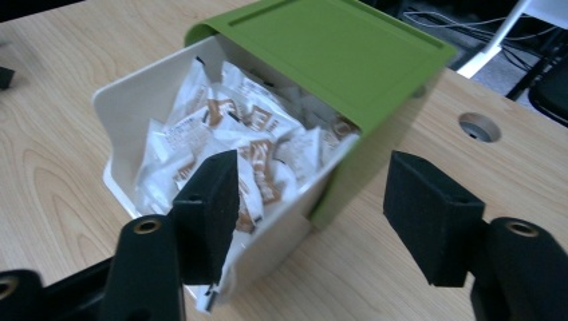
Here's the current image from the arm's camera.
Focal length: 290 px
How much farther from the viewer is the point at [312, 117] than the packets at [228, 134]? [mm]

Roughly 37 mm farther from the camera.

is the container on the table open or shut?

it's open

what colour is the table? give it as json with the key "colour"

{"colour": "light brown"}

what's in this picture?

a robot gripper is over a wooden table, with a white and green container full of small wrapped packets in front of it.

